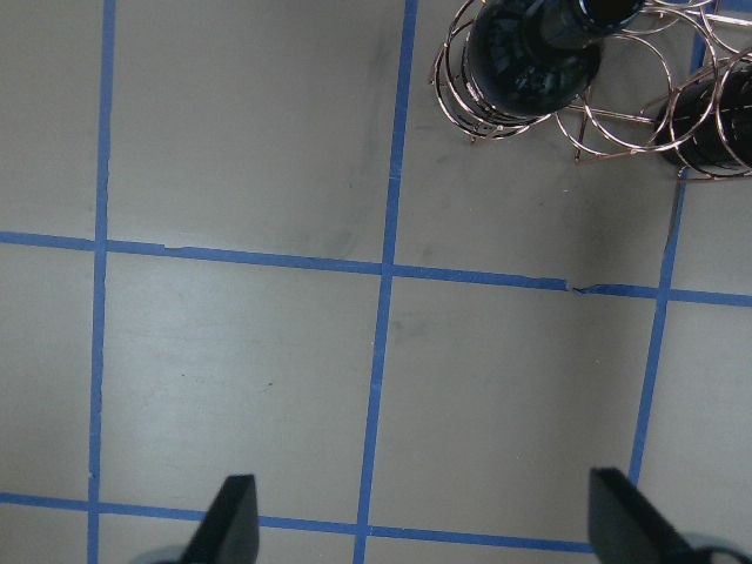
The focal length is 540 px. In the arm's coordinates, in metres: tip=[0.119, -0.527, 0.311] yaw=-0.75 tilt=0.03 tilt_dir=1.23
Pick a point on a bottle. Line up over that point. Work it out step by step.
Bottle: at (534, 49)
Spot straight below the gripper: (397, 324)
Gap right in the picture ≈ 0.064 m
Gap up in the picture ≈ 0.163 m
Picture right, in the arm's axes = (cos(yaw), sin(yaw)) = (cos(-0.75), sin(-0.75)) = (0.732, -0.682)
Picture up, in the arm's axes = (-sin(yaw), cos(yaw)) = (0.682, 0.732)
Move = gap right × picture right + gap up × picture up = 0.064 × (0.732, -0.682) + 0.163 × (0.682, 0.732) = (0.158, 0.076) m
New position = tip + move = (0.119, -0.527) + (0.158, 0.076) = (0.277, -0.451) m
Length of the move = √(0.158² + 0.076²) = 0.175 m
Already lined up (within 0.02 m)? 0.175 ≥ 0.02, so no
